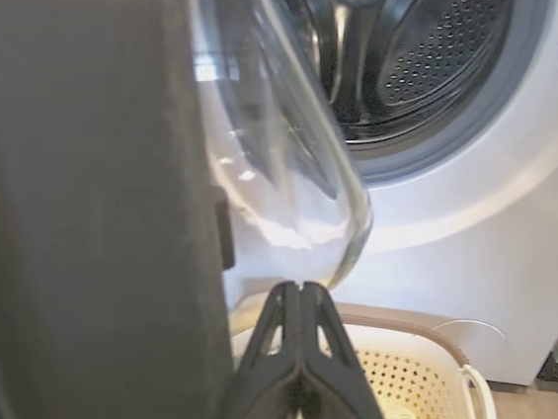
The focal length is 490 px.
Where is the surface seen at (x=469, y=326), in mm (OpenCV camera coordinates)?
(242, 150, 600)

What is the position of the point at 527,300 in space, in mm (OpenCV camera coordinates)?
(297, 110, 559)

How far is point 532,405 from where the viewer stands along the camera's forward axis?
2.122 ft

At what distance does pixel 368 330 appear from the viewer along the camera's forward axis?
0.595 meters

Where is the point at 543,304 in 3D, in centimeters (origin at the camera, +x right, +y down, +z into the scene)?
(31.6, 11.5, 55.8)

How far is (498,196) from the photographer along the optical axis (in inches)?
19.48

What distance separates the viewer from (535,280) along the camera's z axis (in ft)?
1.770

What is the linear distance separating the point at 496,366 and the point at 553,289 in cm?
15.4

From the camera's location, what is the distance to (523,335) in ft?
1.947

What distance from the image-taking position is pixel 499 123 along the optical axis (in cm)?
46.1

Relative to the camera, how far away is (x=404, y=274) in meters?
0.572

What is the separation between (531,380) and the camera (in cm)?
64.1

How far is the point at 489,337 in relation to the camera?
60.4 cm
